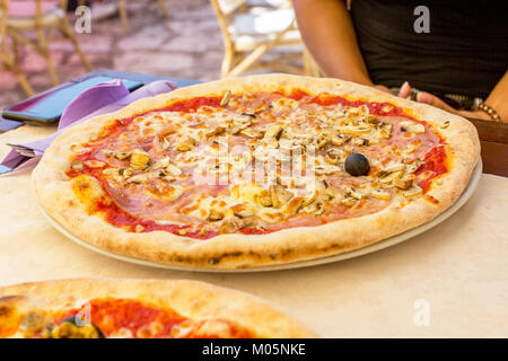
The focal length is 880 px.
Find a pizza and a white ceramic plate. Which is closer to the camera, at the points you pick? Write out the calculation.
Pizza: at (256, 173), depth ≈ 66.6 cm
White ceramic plate: at (298, 264), depth ≈ 55.6 cm
Comparison: 55.6 < 66.6
Closer: white ceramic plate
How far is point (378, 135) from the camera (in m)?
0.73
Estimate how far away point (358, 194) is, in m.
0.63
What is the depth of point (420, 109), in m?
0.75
